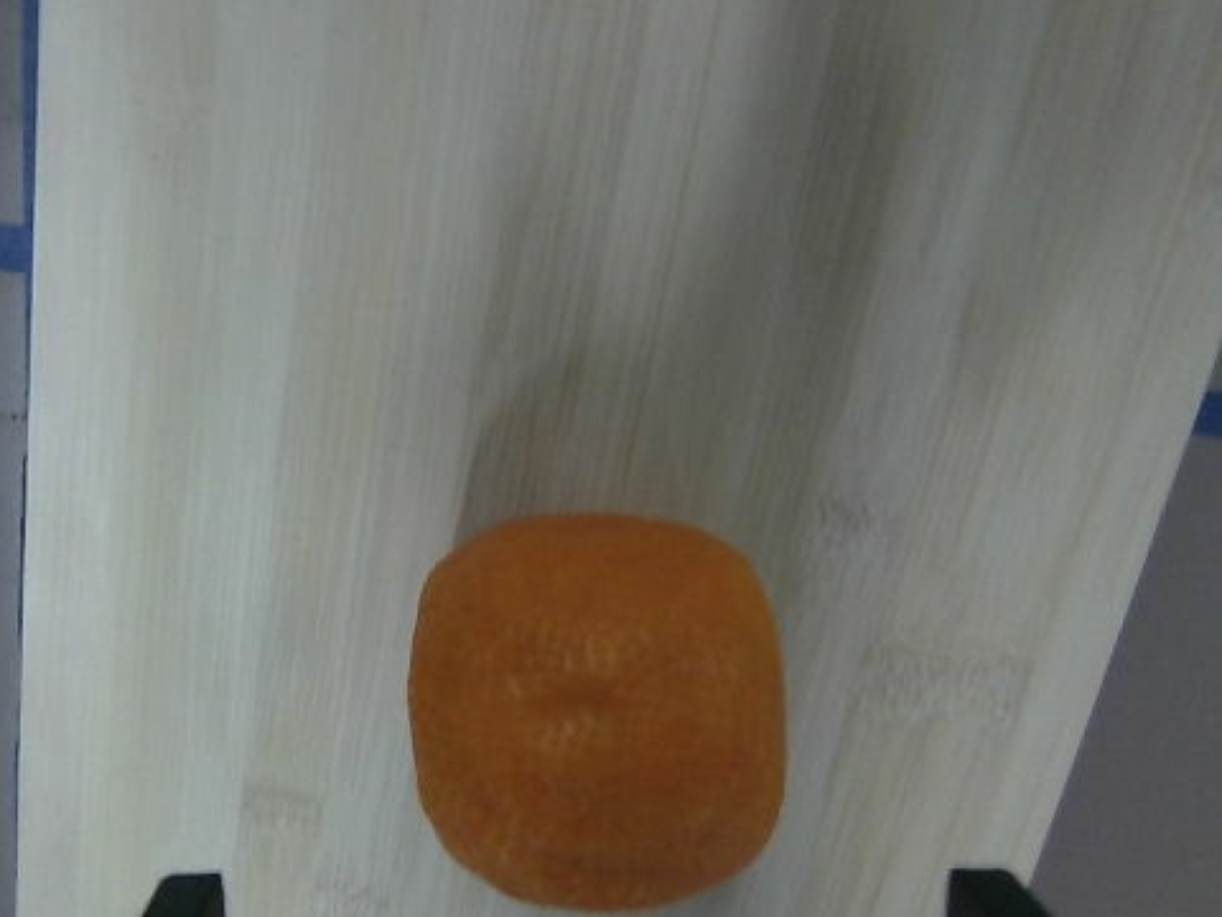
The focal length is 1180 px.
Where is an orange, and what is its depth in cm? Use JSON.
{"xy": [596, 717], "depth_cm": 19.7}
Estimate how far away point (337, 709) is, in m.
0.271
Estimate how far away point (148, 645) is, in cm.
26.8
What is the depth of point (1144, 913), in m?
0.294
